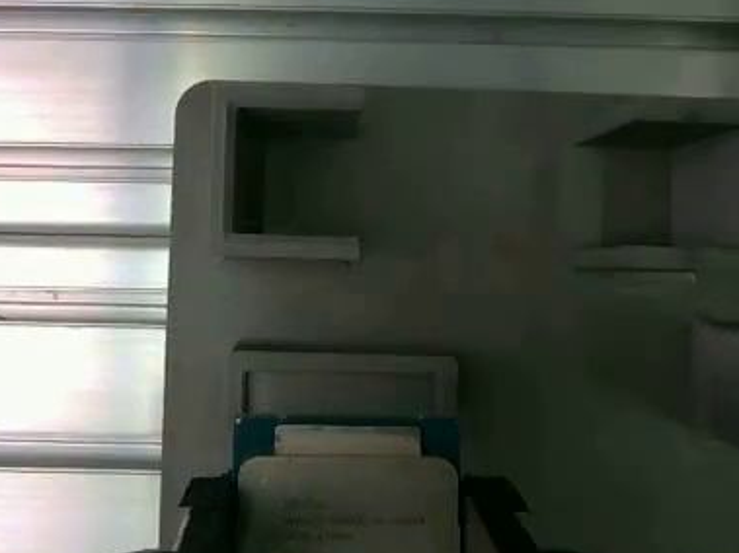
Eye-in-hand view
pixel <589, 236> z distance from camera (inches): 8.4
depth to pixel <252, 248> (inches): 6.6
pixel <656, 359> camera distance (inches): 8.5
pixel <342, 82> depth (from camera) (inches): 8.4
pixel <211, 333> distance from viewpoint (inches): 8.0
